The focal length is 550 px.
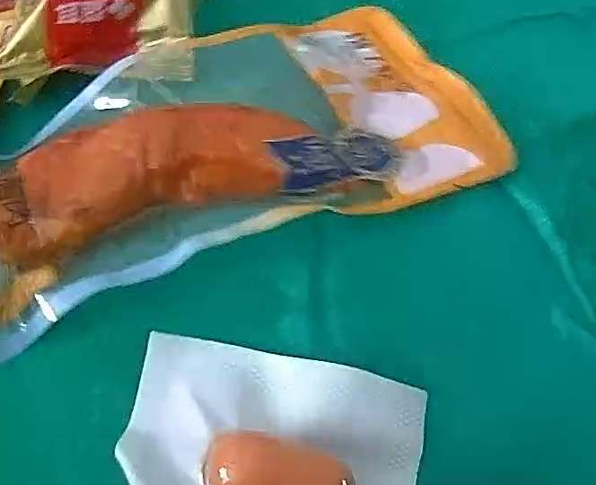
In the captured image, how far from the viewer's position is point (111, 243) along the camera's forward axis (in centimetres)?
14.5

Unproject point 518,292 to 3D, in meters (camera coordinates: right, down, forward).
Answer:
(0.064, 0.012, 0.151)

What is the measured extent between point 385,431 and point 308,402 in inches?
0.78

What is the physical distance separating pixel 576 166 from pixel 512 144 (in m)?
0.026

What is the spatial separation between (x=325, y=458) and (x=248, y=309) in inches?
1.83

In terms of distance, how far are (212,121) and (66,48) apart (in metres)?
0.067

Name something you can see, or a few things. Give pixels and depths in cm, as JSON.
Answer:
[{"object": "green cloth", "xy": [536, 382], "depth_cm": 13.6}, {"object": "large sausage pouch", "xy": [177, 175], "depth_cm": 15.2}]

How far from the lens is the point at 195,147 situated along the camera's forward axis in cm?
15.4

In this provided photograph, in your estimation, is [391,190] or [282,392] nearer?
[282,392]

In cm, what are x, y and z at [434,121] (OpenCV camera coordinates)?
(4.5, -4.2, 18.0)

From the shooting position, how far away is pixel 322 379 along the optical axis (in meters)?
0.129

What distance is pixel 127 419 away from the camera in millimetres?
125

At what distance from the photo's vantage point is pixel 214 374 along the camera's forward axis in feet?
0.424

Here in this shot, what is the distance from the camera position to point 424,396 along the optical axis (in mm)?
131

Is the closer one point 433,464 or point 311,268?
point 433,464

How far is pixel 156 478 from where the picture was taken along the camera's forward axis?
0.113 m

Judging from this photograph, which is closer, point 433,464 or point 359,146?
point 433,464

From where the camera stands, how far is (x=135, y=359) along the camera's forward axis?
5.28 inches
